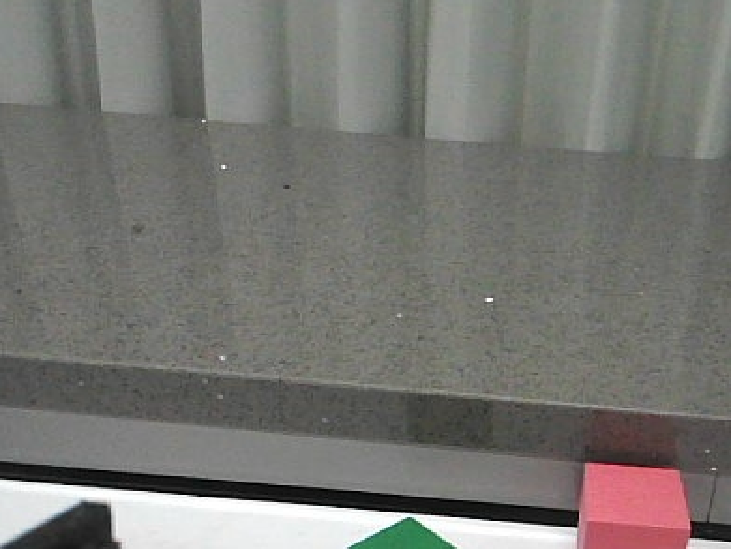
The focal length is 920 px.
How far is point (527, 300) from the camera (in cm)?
71.0
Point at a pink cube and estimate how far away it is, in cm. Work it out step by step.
Position in the image: (632, 538)
Opposite edges: (579, 531), (686, 540)
Size in the image = √((686 - 579)² + (540 - 531)²) = 107 px
Real size ≈ 6.0 cm
Distance = focal length · real size / size in the image = 920 · 6.0 / 107 = 51.6 cm
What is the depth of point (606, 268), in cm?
78.0
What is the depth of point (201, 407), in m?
0.597
